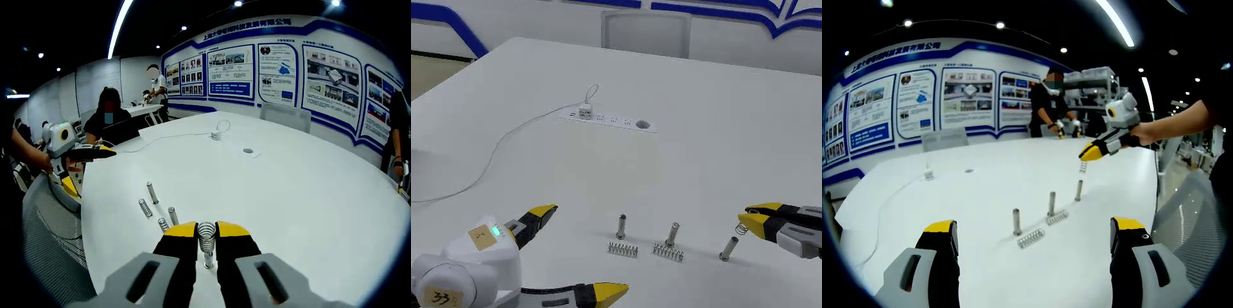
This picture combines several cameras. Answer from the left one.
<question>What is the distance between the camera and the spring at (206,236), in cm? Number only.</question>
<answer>10.2</answer>
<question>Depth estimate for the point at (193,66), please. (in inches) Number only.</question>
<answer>110.3</answer>
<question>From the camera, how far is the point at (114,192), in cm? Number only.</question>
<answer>31.0</answer>
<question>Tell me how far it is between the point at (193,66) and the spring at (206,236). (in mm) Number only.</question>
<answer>3625</answer>
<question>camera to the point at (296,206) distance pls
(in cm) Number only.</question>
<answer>25.5</answer>
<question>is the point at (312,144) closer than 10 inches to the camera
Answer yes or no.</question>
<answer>no</answer>
